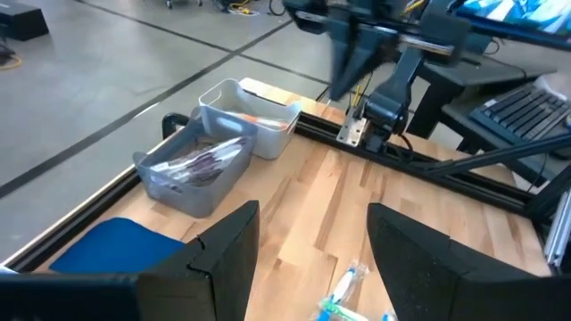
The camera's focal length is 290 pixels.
distance from fingertips to the grey bin at pixel <194, 200>? No need to be exact.
Answer: 0.36 m.
